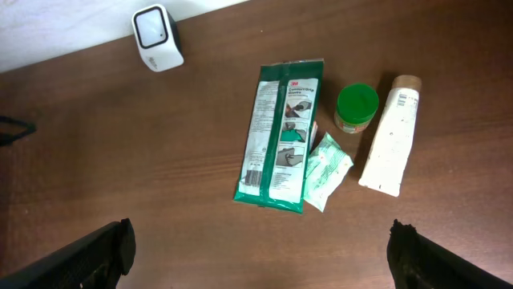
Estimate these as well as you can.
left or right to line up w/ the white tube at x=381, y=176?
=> Right
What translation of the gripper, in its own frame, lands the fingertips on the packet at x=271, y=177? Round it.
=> Right by 0.03 m, down by 0.19 m, forward by 0.35 m
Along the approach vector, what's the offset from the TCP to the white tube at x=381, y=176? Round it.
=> 0.32 m
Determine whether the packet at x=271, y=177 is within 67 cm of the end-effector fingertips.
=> Yes
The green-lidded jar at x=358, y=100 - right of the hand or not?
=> Yes
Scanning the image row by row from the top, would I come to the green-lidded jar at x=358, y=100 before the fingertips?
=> Yes
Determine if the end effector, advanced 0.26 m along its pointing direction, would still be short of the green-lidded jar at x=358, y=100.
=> Yes
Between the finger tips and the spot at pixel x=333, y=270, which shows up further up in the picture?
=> The finger tips
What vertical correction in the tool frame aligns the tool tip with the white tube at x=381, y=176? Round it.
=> Down by 0.17 m
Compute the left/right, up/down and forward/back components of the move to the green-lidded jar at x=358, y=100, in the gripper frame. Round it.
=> Right by 0.17 m, down by 0.04 m, forward by 0.36 m
